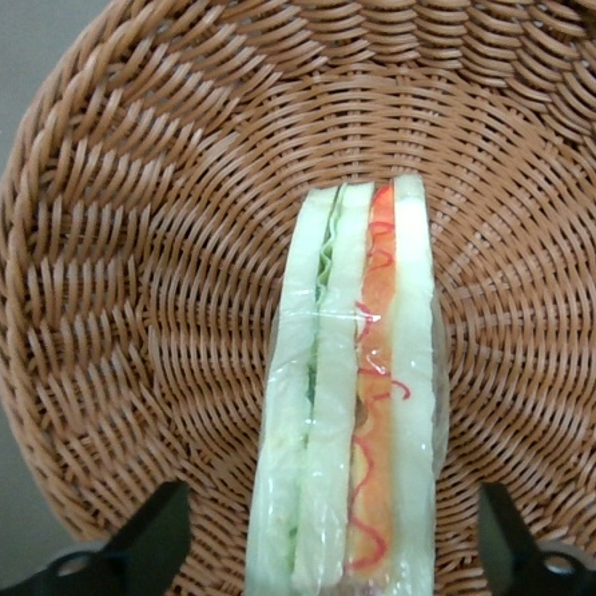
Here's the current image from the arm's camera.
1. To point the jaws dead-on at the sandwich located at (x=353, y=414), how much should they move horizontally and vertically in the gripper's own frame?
0.5 centimetres right, 2.9 centimetres up
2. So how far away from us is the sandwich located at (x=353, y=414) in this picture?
15.0 centimetres
